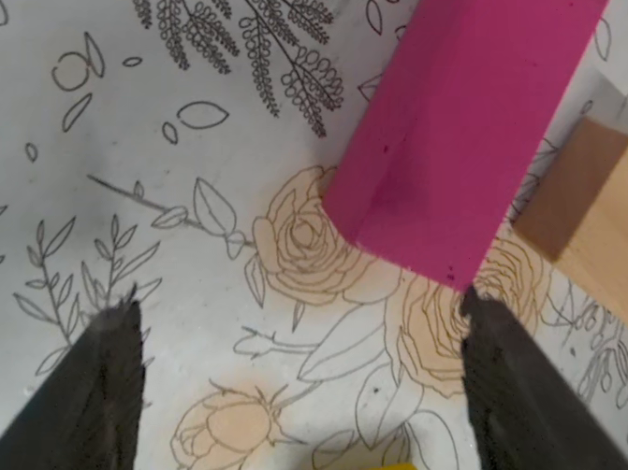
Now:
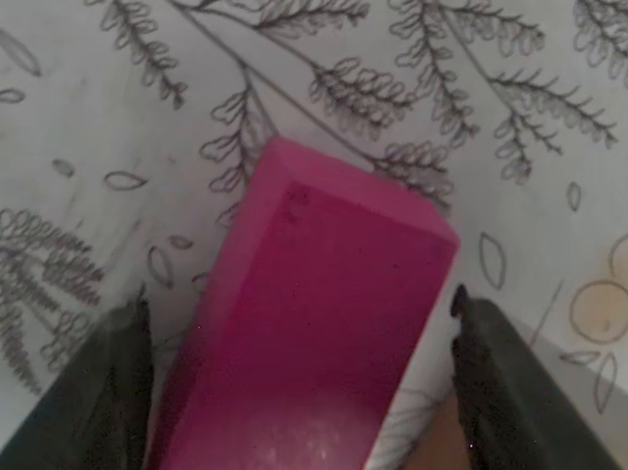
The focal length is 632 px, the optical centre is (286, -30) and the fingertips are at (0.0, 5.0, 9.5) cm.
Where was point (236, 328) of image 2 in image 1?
[452, 57]
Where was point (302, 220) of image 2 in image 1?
out of view
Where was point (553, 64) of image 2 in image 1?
out of view
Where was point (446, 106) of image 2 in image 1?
out of view
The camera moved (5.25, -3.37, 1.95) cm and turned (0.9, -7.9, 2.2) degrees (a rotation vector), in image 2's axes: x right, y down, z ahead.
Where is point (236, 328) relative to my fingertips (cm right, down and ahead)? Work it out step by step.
Match in image 1: (452, 57)
Lens distortion: small
Corrected for the turn = (452, 57) rotated by (-0.9, 7.9, -2.2) degrees = (553, 63)
Shift in x = 553 - 236 = 317 px
Pixels from centre = 553 - 286 = 267 px
Depth = (focal length · move right - pixels from centre · move ahead) / shift = (632 · 5.25 - 267 · 1.95) / 317 = (3318 - 520.65) / 317 = 2797.35 / 317 = 8.8 cm
Right of the camera ≈ -0.7 cm
Down from the camera ≈ 4.7 cm
Offset = (right, down, depth) - fingertips = (-0.7, 4.7, 8.8) - (0.0, 5.0, 9.5) = (-0.7, -0.3, -0.7) cm
Between the fingers? yes
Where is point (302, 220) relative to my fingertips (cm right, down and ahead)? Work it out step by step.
Match in image 1: out of view, so can't triangulate
Depth by eye ≈ 8.6 cm
Right of the camera ≈ 0.2 cm
Down from the camera ≈ 3.2 cm
Offset = (right, down, depth) - fingertips = (0.2, 3.2, 8.6) - (0.0, 5.0, 9.5) = (0.2, -1.8, -0.9) cm
Between the fingers? no
